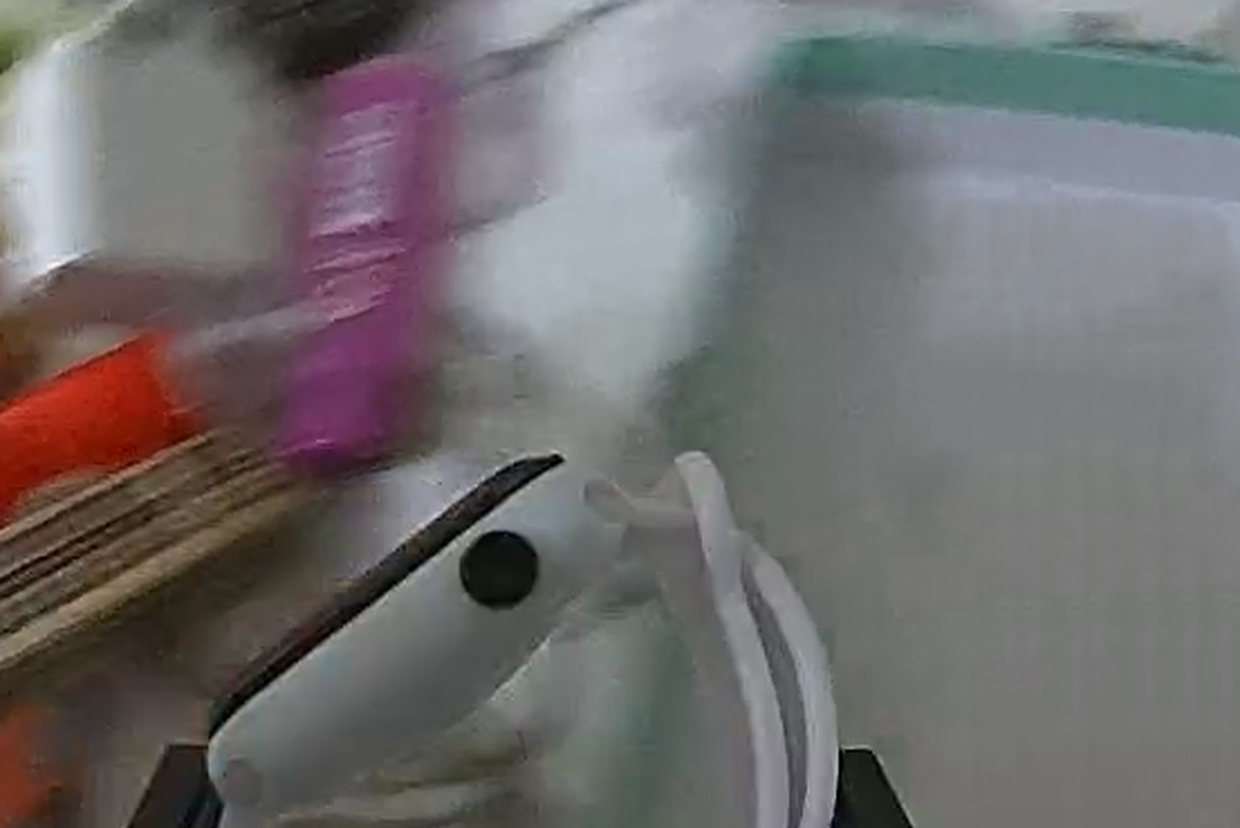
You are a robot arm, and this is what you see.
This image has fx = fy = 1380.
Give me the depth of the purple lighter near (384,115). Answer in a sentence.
Relative to the camera, the purple lighter near (384,115) sits at a depth of 24.4 cm.

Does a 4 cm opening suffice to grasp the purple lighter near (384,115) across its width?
yes

